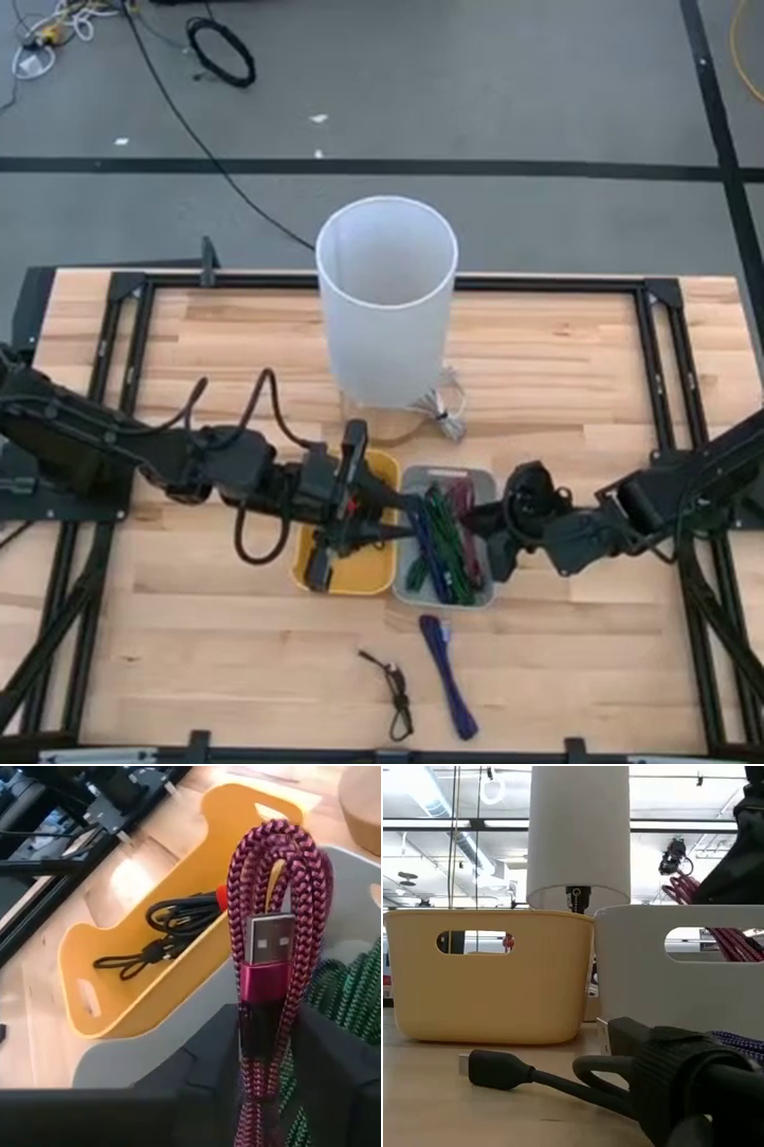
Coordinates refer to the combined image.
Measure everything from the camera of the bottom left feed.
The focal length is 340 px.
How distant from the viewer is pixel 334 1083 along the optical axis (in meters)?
0.067

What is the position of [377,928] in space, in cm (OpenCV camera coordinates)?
(10.5, -1.6, 18.1)

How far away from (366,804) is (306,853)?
20.5cm

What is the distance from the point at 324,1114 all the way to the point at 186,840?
0.411 metres

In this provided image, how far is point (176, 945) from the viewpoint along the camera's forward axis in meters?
0.312

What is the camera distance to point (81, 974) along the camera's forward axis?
0.967 ft

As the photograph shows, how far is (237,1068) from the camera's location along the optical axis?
91 millimetres

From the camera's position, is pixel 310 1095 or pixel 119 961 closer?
pixel 310 1095

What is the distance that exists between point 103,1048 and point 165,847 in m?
0.326

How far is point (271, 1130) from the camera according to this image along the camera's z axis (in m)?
0.102

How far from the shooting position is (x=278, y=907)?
8.5 cm

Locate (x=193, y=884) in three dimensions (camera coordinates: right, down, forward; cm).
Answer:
(0.3, -6.8, 32.3)

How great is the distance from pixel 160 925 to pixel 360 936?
0.163 m

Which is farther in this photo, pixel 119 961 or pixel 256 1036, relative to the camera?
pixel 119 961

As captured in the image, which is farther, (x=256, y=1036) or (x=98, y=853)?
(x=98, y=853)

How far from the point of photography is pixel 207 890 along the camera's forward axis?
0.329 meters

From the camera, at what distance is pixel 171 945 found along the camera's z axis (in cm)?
31.8
